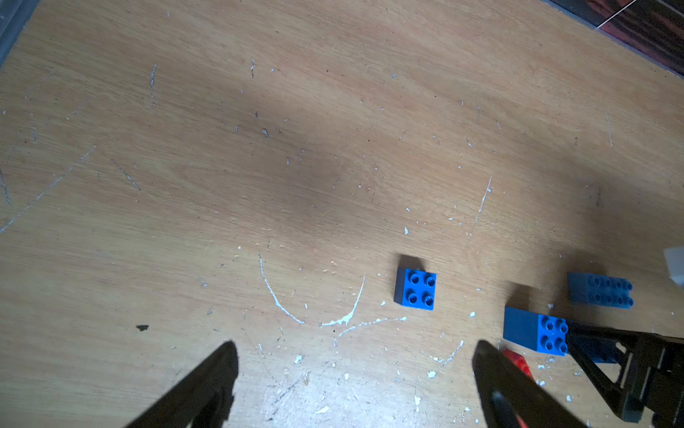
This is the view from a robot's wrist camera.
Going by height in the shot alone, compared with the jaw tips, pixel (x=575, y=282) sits higher.
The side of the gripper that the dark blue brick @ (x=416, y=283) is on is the right.
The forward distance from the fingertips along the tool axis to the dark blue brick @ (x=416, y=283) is 111 mm.
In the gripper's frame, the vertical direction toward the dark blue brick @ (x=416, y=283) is down.
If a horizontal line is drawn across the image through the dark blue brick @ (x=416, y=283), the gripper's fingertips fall below it.
